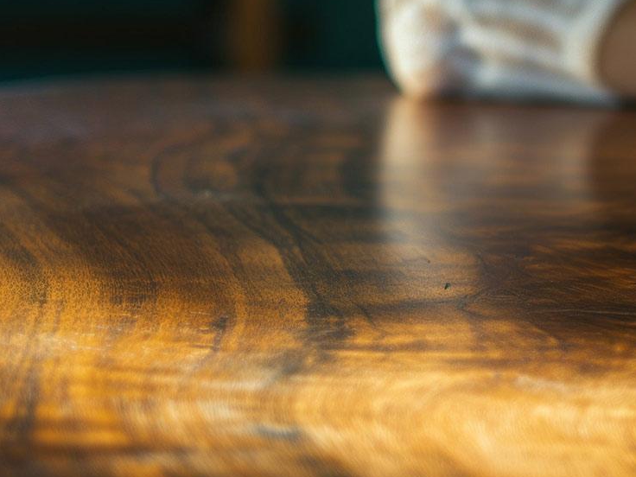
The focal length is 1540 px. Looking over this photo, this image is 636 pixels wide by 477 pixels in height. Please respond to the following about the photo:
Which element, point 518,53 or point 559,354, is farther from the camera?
point 518,53

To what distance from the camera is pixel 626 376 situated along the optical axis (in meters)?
0.35

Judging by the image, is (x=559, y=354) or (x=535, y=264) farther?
(x=535, y=264)

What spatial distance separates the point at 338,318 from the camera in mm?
394

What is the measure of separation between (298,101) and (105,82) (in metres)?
0.13

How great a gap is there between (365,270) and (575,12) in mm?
529

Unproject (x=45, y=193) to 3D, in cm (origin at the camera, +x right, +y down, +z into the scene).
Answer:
(-10, -2, 56)

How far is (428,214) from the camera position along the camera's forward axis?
54 centimetres

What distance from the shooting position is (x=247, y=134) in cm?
72

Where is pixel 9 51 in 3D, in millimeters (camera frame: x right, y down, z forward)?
(-420, -257, 2151)

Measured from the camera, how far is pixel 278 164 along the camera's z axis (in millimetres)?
636

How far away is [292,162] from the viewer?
65 centimetres

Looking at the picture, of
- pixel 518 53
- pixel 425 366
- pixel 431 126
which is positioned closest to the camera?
pixel 425 366

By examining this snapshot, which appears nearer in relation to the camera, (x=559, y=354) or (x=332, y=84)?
(x=559, y=354)

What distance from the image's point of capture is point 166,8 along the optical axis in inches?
85.7

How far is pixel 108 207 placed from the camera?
541 millimetres

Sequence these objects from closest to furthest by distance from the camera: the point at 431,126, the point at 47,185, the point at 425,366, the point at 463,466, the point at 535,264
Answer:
the point at 463,466, the point at 425,366, the point at 535,264, the point at 47,185, the point at 431,126

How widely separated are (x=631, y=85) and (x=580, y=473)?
0.65 m

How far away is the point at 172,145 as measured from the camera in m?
0.69

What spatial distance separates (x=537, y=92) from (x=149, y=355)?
2.05 ft

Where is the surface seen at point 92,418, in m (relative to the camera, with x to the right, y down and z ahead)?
(-0.04, 0.04, 0.31)

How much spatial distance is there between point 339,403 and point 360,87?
0.63 meters

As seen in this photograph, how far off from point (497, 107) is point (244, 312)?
1.69ft
